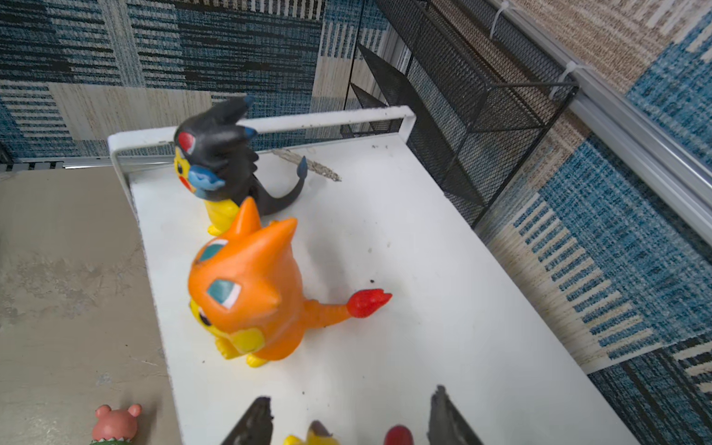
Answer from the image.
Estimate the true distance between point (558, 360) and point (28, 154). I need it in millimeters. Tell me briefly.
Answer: I'd say 881 millimeters.
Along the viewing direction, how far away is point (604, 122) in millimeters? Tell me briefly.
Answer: 325 millimeters or so.
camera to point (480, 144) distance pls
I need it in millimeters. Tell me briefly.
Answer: Somewhere near 526 millimeters.
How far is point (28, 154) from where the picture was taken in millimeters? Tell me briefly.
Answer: Looks like 600 millimeters.
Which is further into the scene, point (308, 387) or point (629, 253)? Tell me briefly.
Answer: I think point (629, 253).
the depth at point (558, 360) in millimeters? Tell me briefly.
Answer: Maybe 178 millimeters.
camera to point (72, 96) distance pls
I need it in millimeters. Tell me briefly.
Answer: 559 millimeters from the camera.
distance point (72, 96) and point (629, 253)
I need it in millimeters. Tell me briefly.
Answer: approx 871 millimeters
